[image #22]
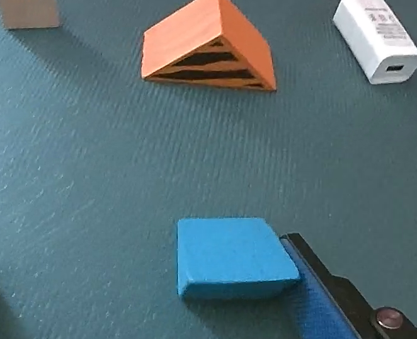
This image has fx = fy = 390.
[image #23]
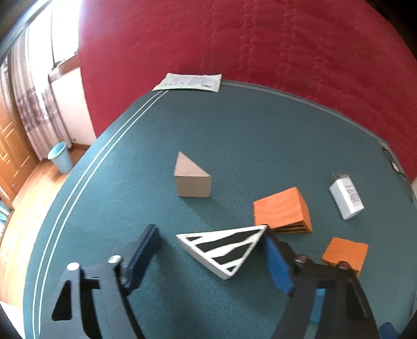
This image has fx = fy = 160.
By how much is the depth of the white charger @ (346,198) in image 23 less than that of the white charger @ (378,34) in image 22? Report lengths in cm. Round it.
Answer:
4 cm
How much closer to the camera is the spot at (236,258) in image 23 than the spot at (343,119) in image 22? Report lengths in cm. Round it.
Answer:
8 cm
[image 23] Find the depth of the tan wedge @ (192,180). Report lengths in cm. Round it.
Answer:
roughly 12 cm
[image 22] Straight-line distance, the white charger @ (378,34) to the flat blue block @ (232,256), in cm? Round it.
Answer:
roughly 12 cm
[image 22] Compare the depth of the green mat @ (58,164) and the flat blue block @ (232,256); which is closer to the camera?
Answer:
the flat blue block
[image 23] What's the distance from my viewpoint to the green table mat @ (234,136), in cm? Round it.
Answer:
roughly 20 cm
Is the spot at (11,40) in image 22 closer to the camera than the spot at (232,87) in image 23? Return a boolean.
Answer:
true
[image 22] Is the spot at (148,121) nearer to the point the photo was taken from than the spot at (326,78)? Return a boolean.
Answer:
true
